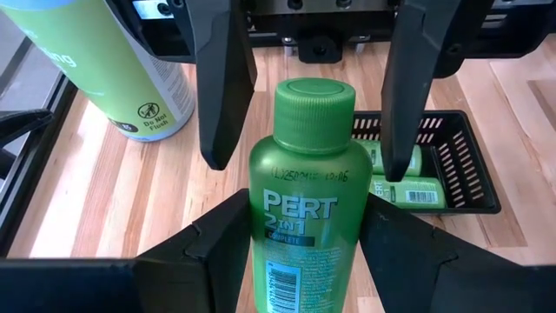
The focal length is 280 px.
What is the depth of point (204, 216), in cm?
7.9
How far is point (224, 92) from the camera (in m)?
0.093
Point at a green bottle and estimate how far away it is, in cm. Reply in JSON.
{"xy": [309, 165], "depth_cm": 8.1}
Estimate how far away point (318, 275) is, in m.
0.095
